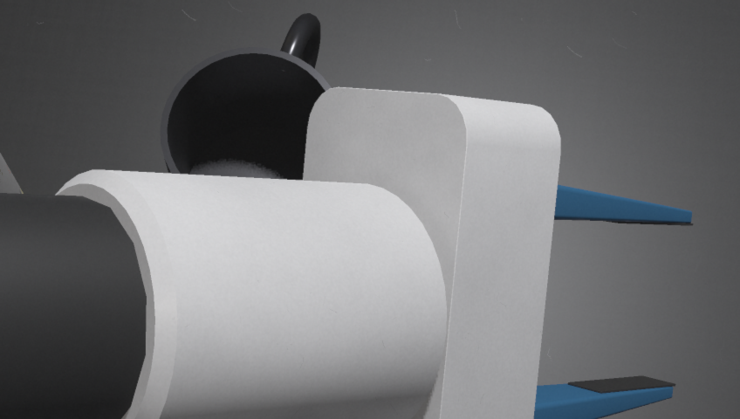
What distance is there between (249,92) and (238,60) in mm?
34

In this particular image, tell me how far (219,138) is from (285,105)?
4.5 centimetres

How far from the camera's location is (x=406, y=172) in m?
0.32

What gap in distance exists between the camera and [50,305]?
0.25 meters

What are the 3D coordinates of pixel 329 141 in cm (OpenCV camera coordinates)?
(-1.0, -1.7, 34.5)

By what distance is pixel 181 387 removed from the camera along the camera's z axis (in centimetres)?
26.3

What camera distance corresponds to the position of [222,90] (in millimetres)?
620

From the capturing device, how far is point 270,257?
0.28 m

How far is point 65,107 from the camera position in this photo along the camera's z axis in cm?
67.2

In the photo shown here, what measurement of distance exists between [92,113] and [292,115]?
103mm

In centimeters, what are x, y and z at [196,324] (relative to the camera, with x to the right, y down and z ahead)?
(-3.3, 2.2, 26.2)

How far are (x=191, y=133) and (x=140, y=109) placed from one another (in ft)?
0.18

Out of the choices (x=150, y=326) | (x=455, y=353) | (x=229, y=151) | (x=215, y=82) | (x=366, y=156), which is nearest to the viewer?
(x=150, y=326)

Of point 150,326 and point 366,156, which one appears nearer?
point 150,326

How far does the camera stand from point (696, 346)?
64.0 centimetres

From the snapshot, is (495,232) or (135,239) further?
(495,232)

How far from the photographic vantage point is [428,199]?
1.041 feet

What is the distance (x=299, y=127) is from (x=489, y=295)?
1.137 ft

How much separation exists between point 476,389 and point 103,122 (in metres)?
0.39

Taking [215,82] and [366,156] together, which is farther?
[215,82]

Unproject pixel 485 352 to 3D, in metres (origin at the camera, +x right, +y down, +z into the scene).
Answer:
(0.027, 0.034, 0.320)

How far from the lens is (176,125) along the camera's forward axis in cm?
60.2

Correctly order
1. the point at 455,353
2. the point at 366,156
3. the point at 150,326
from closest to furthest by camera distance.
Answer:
the point at 150,326 < the point at 455,353 < the point at 366,156
